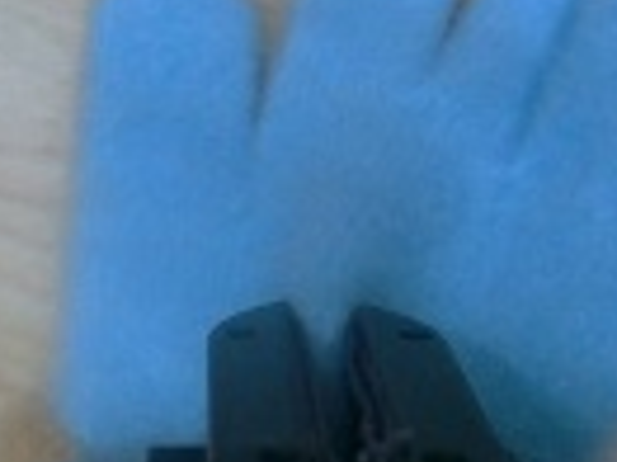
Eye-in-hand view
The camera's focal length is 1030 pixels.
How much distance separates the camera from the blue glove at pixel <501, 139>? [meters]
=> about 0.115 m
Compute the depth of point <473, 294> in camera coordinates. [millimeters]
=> about 109 mm
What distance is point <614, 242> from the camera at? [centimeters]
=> about 10.9 cm
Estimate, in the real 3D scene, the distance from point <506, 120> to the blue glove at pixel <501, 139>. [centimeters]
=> about 0.2 cm
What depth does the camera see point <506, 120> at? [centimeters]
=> about 11.5 cm
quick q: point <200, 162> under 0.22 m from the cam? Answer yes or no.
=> yes
